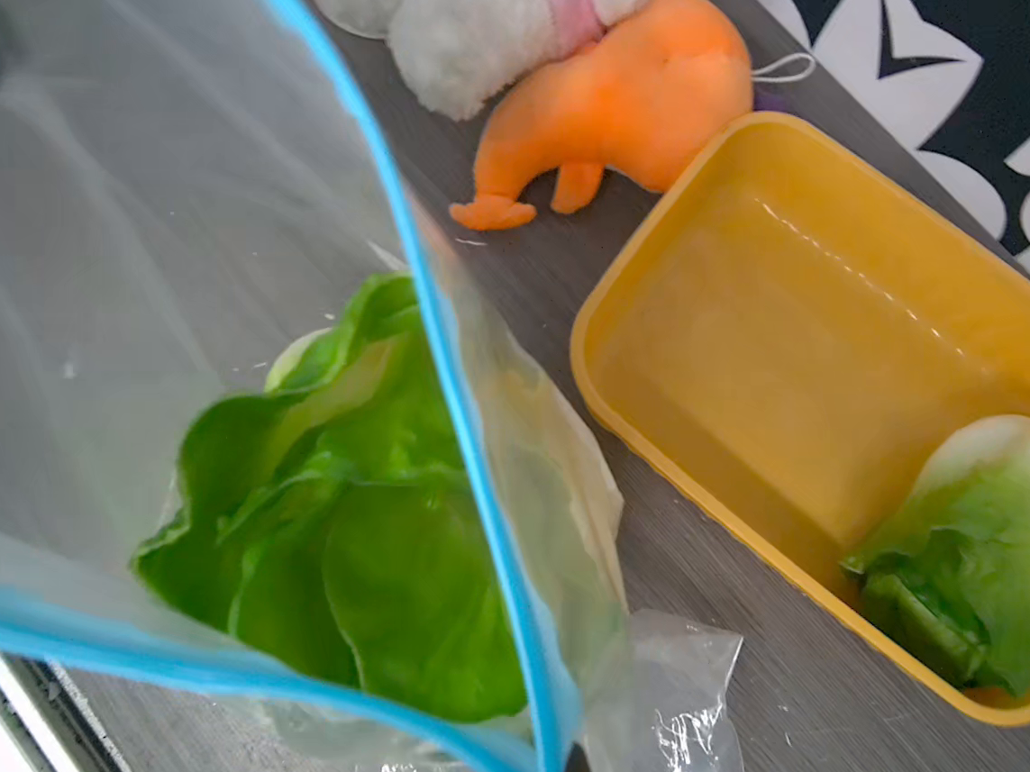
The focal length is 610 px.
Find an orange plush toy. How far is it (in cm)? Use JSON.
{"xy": [624, 108], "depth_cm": 39.6}
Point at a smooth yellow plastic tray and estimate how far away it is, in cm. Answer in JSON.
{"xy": [799, 329], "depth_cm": 44.6}
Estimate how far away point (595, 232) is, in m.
0.463
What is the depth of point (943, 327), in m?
0.444
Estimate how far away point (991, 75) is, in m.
0.436
